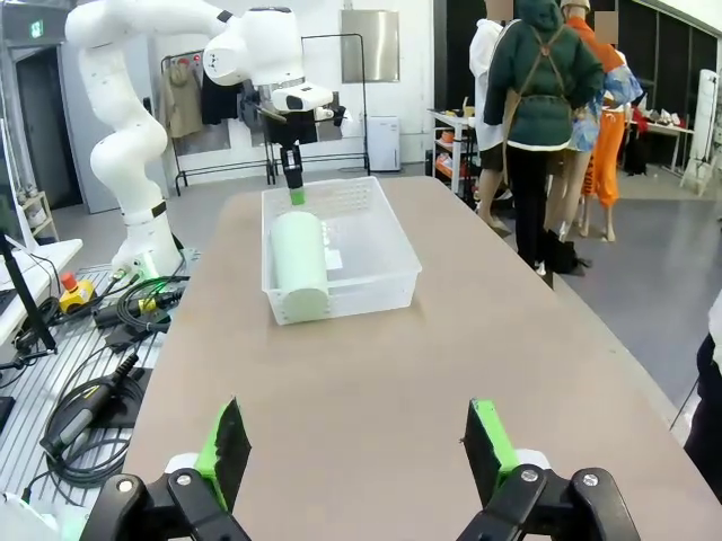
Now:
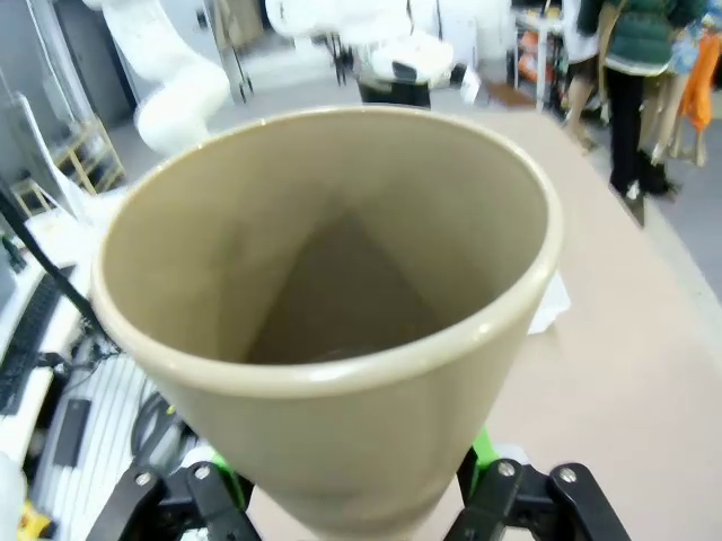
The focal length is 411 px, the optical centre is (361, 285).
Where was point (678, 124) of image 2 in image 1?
[586, 204]
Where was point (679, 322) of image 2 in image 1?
[547, 300]
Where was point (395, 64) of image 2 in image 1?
[288, 98]
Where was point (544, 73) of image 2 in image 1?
[458, 169]
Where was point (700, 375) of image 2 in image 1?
[570, 334]
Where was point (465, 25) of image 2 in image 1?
[389, 128]
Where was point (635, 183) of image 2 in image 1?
[543, 262]
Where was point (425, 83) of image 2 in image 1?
[311, 113]
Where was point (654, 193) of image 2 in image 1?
[564, 270]
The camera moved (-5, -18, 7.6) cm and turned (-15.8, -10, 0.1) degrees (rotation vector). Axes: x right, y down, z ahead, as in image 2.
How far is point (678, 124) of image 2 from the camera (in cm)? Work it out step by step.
Match in image 1: (586, 204)
Lens distortion: too large to triangulate
Estimated depth ≈ 199.1 cm
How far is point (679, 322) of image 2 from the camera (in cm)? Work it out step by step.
Match in image 1: (547, 300)
Lens distortion: too large to triangulate
Estimated depth ≈ 43.5 cm
